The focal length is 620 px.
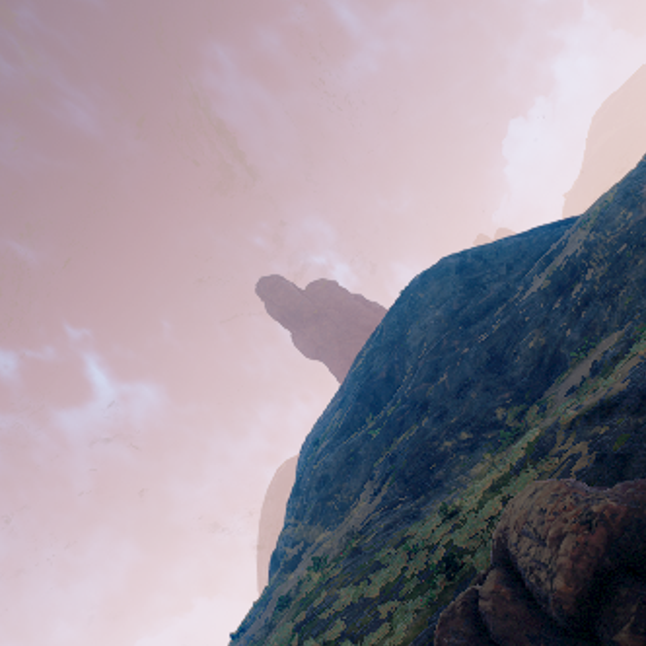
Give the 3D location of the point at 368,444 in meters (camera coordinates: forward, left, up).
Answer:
(37.70, -3.01, -7.63)

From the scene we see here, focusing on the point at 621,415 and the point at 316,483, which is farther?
the point at 316,483

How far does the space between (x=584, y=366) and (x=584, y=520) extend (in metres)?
14.0

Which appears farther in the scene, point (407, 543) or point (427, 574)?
point (407, 543)

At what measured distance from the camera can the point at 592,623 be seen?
9.34 m

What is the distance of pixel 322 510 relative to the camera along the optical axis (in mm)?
36991

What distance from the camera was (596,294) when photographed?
2711 centimetres

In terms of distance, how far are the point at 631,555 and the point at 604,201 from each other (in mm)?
28962

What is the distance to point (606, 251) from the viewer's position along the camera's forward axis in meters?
29.0

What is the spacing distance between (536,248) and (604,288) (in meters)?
17.4

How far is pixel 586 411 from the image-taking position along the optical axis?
1671 cm

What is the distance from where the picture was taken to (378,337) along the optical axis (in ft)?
182

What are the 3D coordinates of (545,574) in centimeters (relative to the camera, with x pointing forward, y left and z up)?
(984, -379, -426)

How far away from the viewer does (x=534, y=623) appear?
9.81m

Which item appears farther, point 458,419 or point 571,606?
point 458,419

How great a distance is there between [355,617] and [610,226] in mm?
22992

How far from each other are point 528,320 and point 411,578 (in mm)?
18672

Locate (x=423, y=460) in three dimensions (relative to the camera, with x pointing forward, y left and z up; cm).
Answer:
(2946, -502, -677)

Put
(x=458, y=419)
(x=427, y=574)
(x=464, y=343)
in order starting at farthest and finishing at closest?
(x=464, y=343) → (x=458, y=419) → (x=427, y=574)

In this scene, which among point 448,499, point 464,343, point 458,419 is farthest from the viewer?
point 464,343

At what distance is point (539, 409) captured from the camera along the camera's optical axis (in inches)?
953

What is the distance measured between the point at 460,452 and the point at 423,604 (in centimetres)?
1399

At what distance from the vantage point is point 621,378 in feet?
55.2
